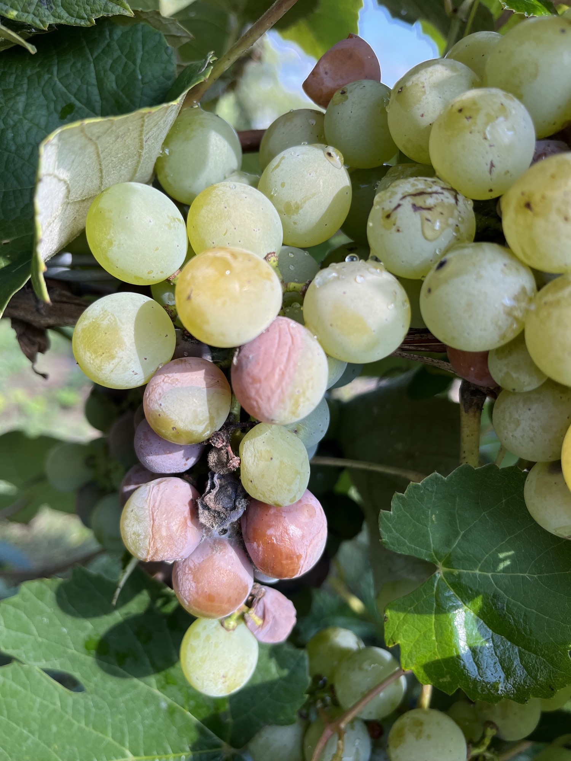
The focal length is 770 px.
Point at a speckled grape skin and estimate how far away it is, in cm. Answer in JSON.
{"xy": [227, 296], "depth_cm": 13.0}
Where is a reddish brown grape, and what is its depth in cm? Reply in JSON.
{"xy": [284, 535], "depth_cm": 15.1}
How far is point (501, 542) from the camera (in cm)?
17.1
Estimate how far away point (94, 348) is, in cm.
14.4
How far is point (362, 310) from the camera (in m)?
0.135
